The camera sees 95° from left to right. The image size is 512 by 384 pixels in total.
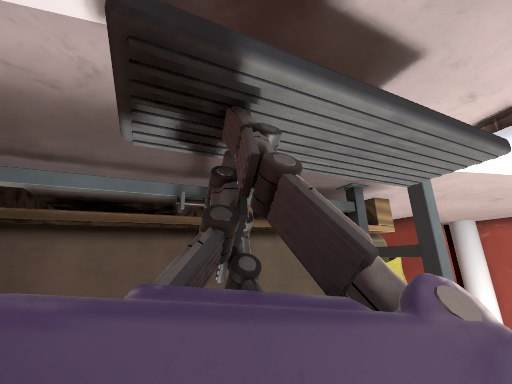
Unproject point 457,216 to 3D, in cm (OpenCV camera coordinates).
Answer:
(128.5, 15.6, 150.8)

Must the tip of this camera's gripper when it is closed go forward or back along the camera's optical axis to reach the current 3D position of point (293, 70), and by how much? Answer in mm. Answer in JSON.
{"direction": "back", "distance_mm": 30}

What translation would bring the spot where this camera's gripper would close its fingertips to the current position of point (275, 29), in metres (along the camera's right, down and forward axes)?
(0.033, -0.154, 0.093)

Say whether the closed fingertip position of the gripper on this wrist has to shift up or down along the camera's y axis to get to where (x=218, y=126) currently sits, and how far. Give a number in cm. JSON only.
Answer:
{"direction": "up", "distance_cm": 3.2}

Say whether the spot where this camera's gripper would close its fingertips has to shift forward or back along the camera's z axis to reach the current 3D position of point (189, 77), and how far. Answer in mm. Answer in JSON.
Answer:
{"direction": "back", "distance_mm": 33}

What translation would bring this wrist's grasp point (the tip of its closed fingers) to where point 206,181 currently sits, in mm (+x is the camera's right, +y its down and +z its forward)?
(-133, -21, 554)

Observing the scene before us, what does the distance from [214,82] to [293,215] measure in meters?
0.08

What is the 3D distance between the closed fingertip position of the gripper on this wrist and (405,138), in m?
0.14

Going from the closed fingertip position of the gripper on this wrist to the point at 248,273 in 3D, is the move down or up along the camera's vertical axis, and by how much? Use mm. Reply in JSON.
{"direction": "down", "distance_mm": 47}

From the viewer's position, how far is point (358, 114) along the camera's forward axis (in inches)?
5.72

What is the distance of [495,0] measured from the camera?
0.22m

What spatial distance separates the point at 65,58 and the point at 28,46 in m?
0.03

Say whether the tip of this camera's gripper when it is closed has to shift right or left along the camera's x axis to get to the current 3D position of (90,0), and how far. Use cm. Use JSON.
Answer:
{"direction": "left", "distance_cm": 13.2}

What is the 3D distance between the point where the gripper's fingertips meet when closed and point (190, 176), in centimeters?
53.6

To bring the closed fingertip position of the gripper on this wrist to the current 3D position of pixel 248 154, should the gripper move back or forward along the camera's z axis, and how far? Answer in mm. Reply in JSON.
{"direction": "back", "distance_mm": 59}

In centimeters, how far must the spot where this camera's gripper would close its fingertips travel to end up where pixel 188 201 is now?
39.5

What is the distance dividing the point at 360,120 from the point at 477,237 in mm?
2124

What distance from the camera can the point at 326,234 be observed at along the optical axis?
63 millimetres

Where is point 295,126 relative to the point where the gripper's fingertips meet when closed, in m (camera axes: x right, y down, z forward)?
(0.039, -0.032, 0.009)

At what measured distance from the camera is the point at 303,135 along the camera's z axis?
0.554ft
